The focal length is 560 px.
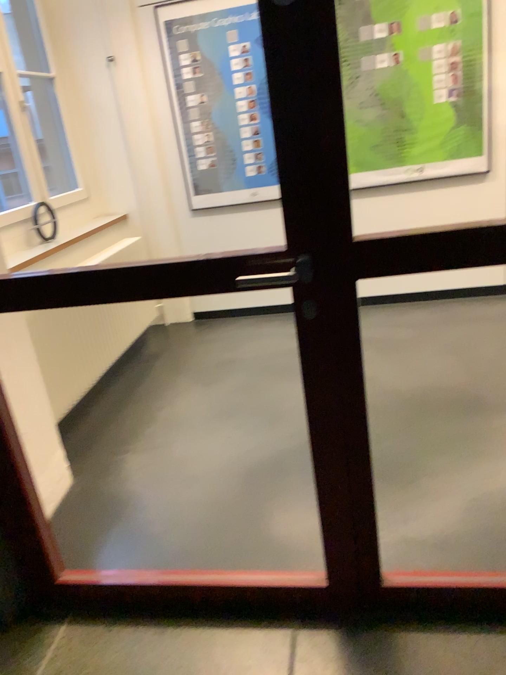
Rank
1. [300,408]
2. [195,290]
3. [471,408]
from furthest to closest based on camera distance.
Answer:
[300,408], [471,408], [195,290]

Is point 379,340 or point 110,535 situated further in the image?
point 379,340

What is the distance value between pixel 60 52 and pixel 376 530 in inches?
140

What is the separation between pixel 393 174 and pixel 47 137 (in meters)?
2.41

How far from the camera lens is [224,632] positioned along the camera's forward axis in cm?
164

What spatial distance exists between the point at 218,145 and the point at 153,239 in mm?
840

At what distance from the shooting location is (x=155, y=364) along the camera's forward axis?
3609 millimetres

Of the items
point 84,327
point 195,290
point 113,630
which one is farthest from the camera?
point 84,327

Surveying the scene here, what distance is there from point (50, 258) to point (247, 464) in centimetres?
178

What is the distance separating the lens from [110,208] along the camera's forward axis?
159 inches

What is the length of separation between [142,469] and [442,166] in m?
2.67

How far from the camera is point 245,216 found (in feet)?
13.0

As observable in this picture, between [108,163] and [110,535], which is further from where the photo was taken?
[108,163]

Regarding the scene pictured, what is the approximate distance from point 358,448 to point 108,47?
3318 millimetres

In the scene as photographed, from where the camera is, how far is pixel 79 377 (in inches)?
123

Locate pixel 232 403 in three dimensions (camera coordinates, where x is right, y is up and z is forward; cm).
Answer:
(-11, -39, 299)

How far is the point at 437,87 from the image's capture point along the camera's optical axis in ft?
11.4

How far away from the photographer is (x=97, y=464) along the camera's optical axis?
8.55 ft

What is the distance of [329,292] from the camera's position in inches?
51.1

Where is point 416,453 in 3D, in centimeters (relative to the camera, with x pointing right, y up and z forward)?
(69, -51, 233)

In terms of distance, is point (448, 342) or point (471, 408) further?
point (448, 342)

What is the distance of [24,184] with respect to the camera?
400 centimetres

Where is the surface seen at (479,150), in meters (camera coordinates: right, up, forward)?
(1.45, 1.15, 3.57)
